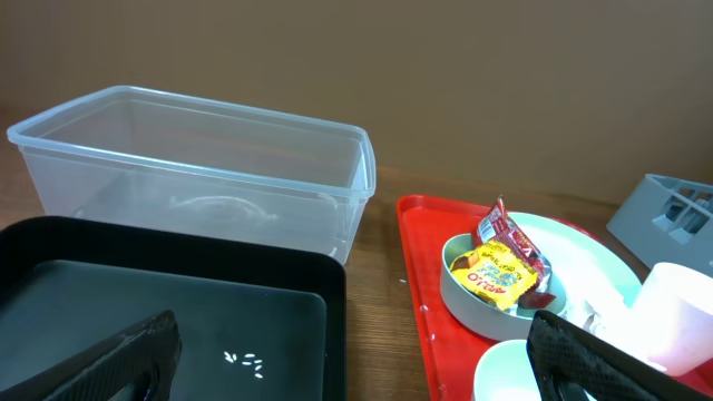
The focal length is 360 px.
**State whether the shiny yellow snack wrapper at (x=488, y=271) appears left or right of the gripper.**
right

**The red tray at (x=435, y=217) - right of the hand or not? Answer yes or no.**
yes

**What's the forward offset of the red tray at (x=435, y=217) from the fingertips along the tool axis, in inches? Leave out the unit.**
15.1

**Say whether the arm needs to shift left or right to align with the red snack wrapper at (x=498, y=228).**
right

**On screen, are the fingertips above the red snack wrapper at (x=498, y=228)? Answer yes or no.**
no

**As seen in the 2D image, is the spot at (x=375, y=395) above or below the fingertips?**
below

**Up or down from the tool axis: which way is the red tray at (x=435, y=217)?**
down

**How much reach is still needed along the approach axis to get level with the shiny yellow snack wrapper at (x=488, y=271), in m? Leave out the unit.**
0.196

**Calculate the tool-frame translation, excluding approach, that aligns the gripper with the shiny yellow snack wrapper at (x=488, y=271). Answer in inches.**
4.7 to the right; 5.1 down

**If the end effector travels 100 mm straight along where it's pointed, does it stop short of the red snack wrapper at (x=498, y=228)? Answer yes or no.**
yes

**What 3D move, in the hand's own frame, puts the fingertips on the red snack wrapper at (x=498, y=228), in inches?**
5.6 to the right; 4.5 down; 9.7 forward

